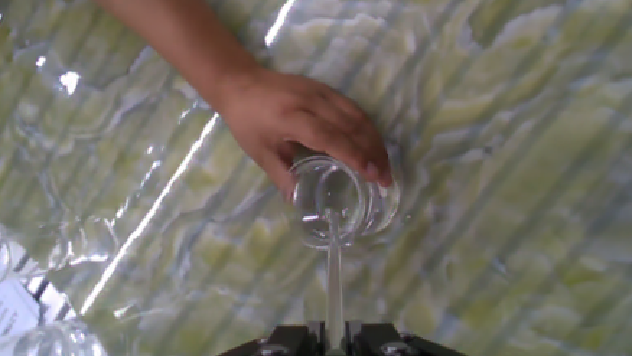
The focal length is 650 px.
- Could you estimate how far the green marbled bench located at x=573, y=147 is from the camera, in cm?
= 49.7
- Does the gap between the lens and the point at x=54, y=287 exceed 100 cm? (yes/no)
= No.
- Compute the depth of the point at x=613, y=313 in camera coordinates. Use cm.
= 48.6
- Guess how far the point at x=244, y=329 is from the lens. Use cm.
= 63.1
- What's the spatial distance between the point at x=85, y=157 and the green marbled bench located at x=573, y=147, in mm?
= 496
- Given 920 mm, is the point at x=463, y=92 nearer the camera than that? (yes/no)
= Yes.
